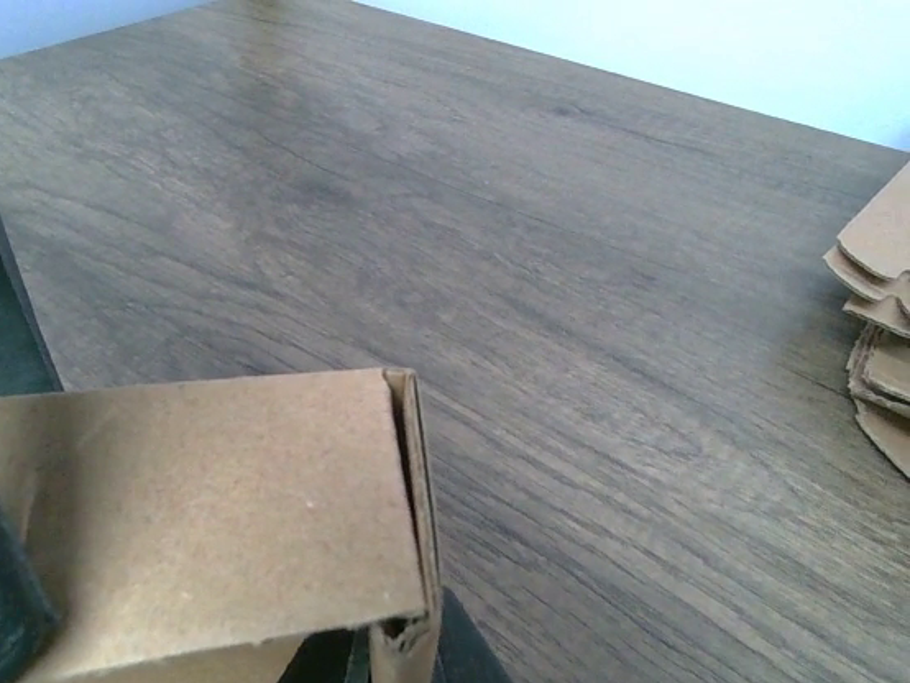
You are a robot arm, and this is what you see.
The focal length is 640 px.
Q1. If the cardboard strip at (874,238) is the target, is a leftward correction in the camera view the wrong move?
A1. yes

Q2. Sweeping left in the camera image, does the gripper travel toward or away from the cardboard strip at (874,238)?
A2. away from

